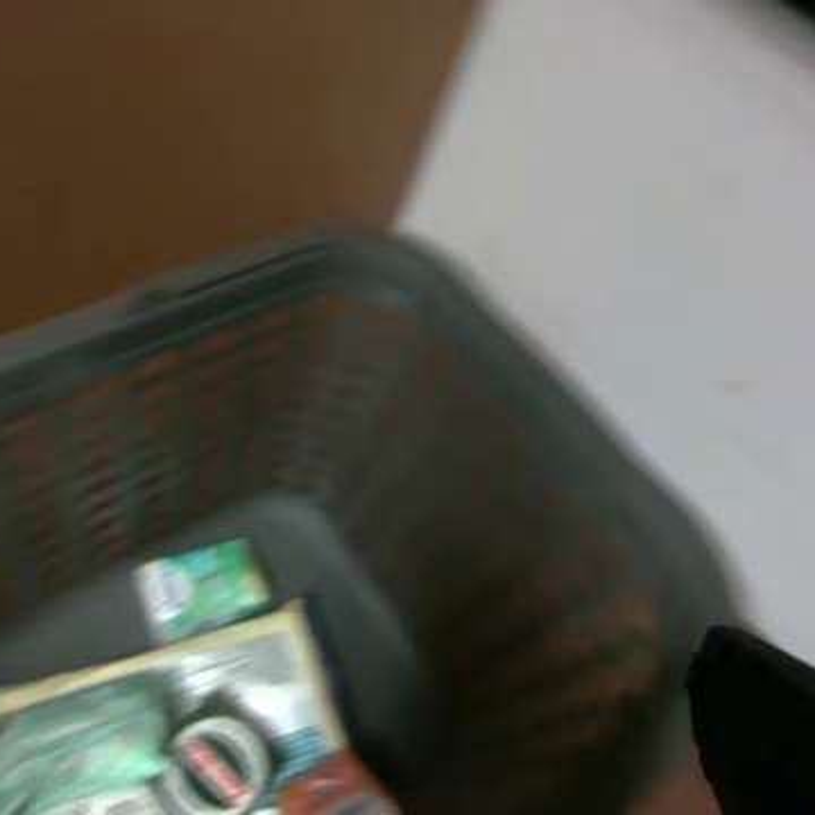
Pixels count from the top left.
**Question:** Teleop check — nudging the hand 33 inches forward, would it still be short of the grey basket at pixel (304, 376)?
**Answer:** no

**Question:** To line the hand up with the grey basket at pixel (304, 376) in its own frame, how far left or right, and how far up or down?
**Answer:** 0.7 inches to the left, then 4.6 inches down

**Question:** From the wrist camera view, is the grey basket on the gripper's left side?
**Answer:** yes

